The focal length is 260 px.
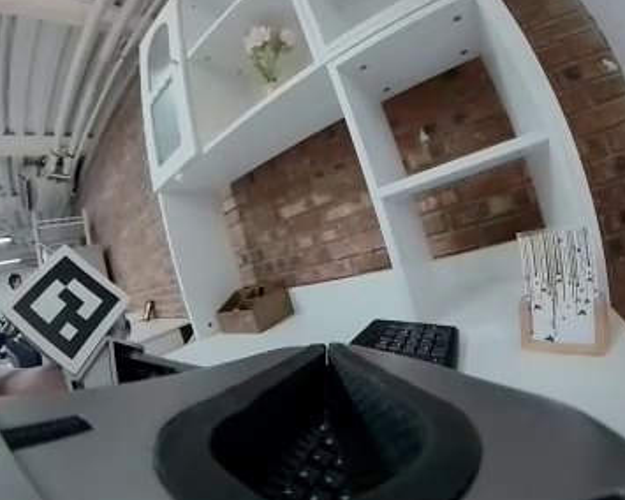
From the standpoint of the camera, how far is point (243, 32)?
59.3cm

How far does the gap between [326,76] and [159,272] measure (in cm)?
166.4

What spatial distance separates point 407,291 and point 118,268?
104.91 inches

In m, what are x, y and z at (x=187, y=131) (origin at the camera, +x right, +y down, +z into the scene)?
(-0.345, -0.315, 0.643)

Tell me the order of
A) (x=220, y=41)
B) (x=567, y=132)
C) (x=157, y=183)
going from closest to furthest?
(x=567, y=132) < (x=220, y=41) < (x=157, y=183)

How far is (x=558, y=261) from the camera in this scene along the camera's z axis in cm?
23.7

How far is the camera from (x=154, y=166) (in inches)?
31.18

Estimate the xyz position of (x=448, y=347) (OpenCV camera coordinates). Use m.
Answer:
(0.173, 0.130, 0.316)

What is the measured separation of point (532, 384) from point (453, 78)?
663 millimetres

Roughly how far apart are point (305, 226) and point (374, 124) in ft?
1.534

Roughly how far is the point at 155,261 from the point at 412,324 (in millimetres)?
1733

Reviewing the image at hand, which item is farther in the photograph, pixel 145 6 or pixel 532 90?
pixel 145 6

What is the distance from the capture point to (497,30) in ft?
0.815

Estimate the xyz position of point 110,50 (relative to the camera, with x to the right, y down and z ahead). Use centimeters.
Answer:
(-136.4, -125.7, 121.9)

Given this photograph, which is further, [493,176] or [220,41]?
[220,41]

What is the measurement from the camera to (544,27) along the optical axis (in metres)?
0.368

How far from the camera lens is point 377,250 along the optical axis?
0.757m

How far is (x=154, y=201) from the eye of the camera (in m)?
1.528

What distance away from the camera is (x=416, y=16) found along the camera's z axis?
30.0 centimetres

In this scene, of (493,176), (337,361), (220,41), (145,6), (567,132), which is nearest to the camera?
(337,361)

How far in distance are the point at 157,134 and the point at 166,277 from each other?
3.540 feet

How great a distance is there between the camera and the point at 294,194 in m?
0.888

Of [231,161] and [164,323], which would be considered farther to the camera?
[164,323]
